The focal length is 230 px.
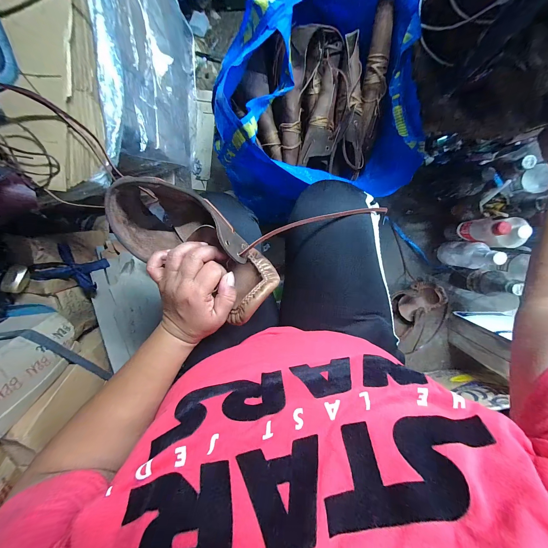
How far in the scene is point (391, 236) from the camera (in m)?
0.71

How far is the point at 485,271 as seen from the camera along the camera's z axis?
60.8cm

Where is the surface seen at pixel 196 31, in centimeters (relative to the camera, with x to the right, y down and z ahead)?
(-22.8, -70.7, 68.4)

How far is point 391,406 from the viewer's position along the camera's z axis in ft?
0.55

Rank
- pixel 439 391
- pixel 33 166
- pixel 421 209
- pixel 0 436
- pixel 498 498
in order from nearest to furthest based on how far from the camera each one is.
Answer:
pixel 498 498
pixel 439 391
pixel 33 166
pixel 0 436
pixel 421 209

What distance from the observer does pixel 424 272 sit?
0.72 metres

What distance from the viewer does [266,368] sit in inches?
9.00

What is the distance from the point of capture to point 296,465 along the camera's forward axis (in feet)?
0.51

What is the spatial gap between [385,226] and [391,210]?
0.05 m

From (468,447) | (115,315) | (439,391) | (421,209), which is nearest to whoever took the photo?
(468,447)

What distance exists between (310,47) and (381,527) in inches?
27.36

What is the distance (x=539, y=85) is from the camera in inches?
14.22

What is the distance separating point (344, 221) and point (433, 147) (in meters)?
0.49

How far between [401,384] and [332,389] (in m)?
0.05

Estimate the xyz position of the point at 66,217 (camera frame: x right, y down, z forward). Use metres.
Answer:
(-0.471, -0.128, 0.533)

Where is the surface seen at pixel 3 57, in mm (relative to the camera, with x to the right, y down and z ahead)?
(-335, -268, 290)

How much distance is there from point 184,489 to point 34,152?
42.5cm

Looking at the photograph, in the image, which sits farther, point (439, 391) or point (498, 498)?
point (439, 391)

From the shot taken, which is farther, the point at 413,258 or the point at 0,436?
the point at 413,258

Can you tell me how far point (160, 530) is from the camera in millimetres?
138

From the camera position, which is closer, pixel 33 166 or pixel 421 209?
pixel 33 166

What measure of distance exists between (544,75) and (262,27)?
43.4 centimetres

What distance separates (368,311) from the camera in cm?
32.3
